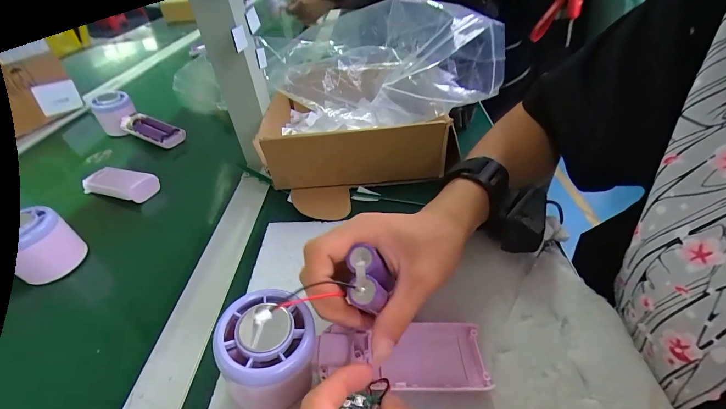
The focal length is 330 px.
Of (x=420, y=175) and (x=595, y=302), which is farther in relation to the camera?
(x=420, y=175)

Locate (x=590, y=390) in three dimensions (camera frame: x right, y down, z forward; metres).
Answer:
(0.140, 0.114, 0.203)

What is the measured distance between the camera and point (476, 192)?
0.27 m

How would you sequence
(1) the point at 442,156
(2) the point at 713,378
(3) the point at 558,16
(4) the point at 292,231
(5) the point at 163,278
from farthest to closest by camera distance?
(5) the point at 163,278, (3) the point at 558,16, (1) the point at 442,156, (4) the point at 292,231, (2) the point at 713,378

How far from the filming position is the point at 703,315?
0.19 metres

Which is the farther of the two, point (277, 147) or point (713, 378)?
point (277, 147)

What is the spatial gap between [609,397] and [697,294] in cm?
7.8

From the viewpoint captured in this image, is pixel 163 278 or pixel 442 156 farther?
pixel 163 278

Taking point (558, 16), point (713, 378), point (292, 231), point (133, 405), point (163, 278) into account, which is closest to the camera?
point (713, 378)

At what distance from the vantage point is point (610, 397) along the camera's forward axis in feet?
0.65

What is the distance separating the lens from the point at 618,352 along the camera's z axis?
21.8 cm

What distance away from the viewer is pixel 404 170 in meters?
0.38

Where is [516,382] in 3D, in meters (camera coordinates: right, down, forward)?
(0.098, 0.114, 0.210)

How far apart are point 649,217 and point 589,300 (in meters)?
0.07

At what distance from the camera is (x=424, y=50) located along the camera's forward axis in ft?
1.52

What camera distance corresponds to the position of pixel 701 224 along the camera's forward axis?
0.19 m

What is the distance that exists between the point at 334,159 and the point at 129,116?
0.38 m

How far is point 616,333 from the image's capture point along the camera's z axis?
0.745ft

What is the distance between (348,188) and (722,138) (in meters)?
0.30

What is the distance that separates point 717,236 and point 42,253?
20.27 inches

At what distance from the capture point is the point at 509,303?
252 mm

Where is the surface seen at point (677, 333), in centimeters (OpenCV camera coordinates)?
(18.6, 7.6, 19.4)

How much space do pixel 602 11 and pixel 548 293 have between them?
556 mm
